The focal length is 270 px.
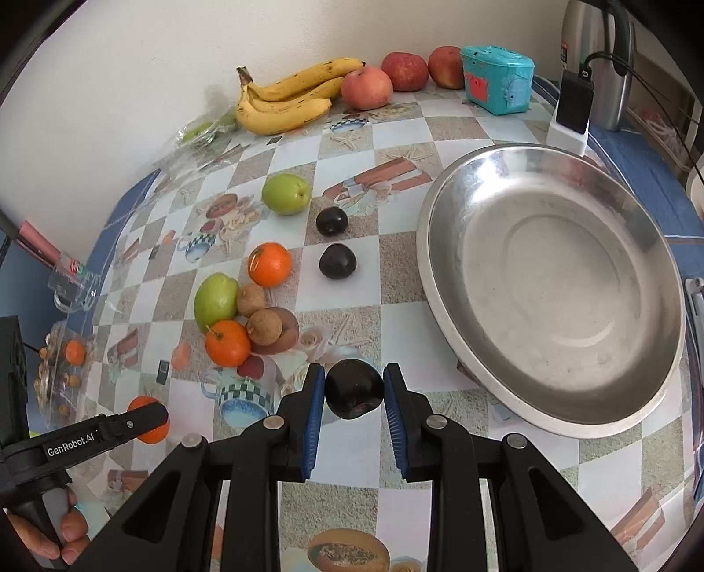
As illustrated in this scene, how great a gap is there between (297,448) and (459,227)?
7.13 inches

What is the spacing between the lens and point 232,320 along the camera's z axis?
18.9 centimetres

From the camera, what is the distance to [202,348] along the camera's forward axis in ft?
0.705

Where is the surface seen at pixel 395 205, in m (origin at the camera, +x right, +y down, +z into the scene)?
(0.038, -0.083, 0.220)

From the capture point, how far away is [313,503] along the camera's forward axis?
0.139 meters

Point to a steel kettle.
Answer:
[598,65]

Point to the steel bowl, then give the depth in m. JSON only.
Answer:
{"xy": [549, 282], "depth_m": 0.156}

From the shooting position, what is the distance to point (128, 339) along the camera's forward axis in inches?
10.21

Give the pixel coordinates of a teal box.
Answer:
(496,78)

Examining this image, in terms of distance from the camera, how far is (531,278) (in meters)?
0.161

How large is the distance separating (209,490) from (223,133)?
0.508 metres

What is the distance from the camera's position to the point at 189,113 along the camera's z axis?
0.403 meters

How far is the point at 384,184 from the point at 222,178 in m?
0.247

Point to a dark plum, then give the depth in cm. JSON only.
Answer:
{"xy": [352, 383], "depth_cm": 11.1}

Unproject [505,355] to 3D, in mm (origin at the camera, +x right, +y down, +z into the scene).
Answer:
(96, 33, 146)

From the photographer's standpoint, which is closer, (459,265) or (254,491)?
(254,491)

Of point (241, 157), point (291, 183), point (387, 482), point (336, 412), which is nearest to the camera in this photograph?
point (336, 412)

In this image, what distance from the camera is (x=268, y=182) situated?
0.762 ft

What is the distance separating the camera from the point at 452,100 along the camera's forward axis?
0.914 feet

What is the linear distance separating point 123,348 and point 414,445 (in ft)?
1.205

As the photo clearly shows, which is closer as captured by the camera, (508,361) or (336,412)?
(336,412)
